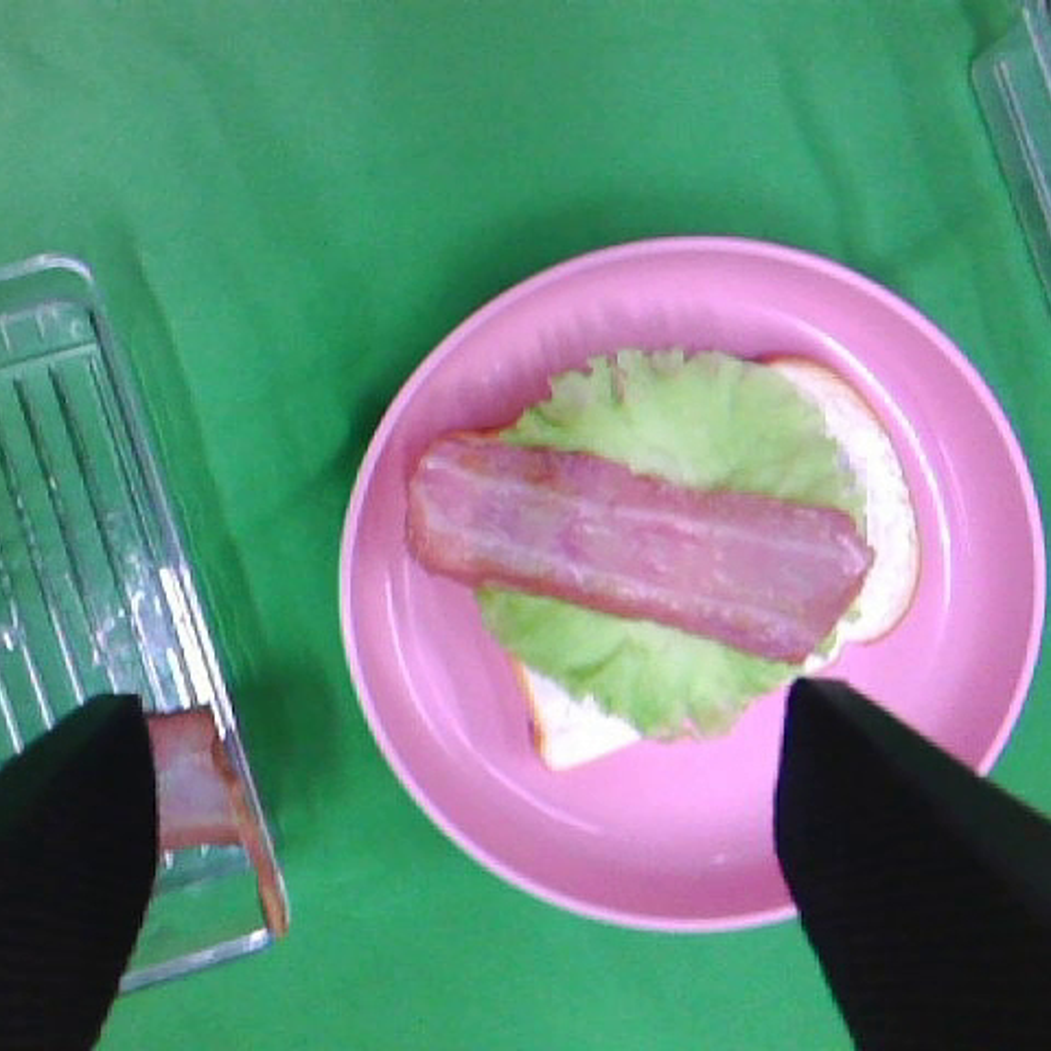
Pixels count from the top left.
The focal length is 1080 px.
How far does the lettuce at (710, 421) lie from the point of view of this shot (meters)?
~0.321 m
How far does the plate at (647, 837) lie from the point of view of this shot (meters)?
~0.340 m
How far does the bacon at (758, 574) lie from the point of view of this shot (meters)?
~0.317 m
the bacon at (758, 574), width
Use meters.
~0.041 m
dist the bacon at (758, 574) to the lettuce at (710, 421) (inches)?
~1.9 in
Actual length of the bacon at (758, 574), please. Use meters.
~0.133 m
